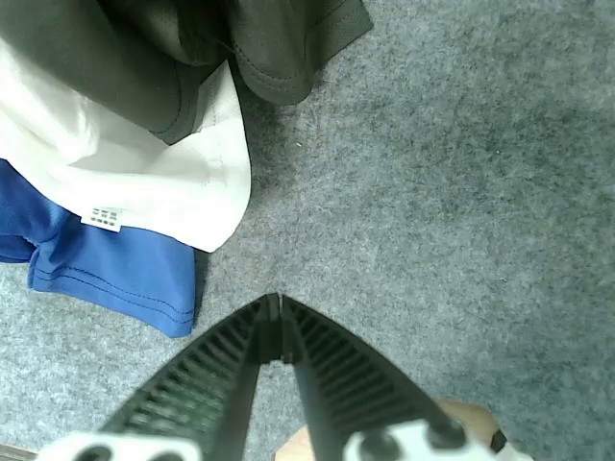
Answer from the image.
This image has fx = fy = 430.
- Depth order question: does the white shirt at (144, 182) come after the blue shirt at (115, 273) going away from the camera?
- no
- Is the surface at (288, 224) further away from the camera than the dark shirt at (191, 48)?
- yes
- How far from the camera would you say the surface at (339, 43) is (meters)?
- 0.219 meters
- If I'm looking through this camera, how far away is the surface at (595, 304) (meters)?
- 0.225 meters
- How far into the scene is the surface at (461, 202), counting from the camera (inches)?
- 8.9 inches
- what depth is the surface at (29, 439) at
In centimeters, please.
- 28.2 centimeters
